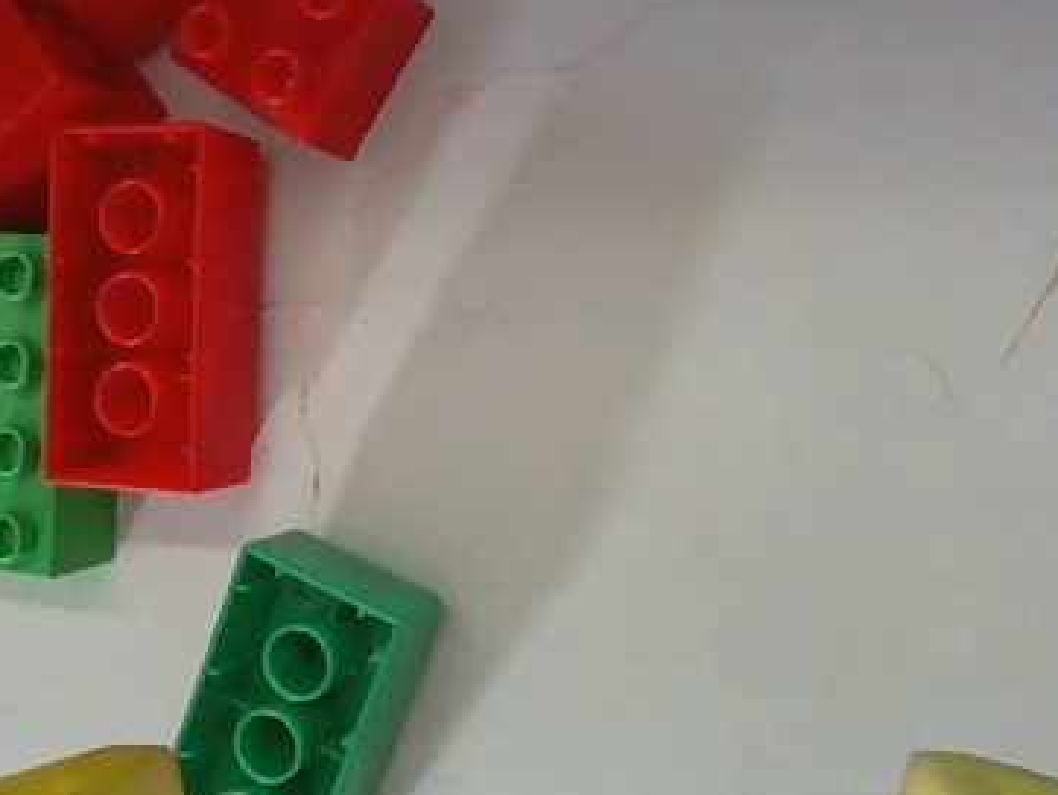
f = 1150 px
**With pixel rows counted downward from the top edge, which has the larger row number, the green lego at [320, 635] or the red lego at [159, 206]?**
The green lego.

**Which direction word would mislead someone about where the green lego at [320, 635] is relative to the red lego at [159, 206], right or left?**
Left.

**Sweeping upward from the bottom border of the picture, would the red lego at [159, 206] be reached before the green lego at [320, 635]?**
No.

